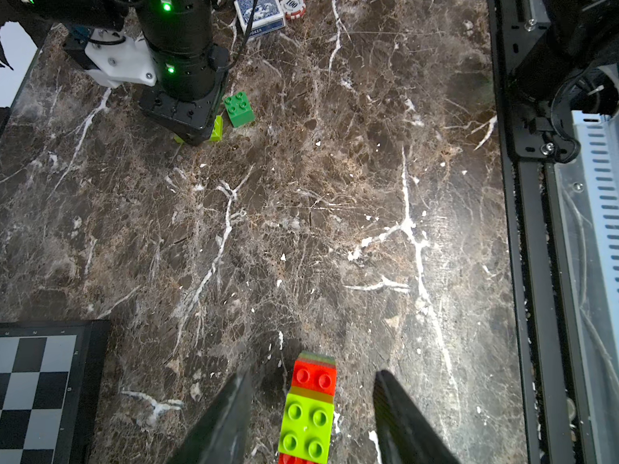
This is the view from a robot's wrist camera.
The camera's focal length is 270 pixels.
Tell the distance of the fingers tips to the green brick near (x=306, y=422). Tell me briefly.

Straight-line range from the fingertips to the green brick near (x=306, y=422): 10.0 centimetres.

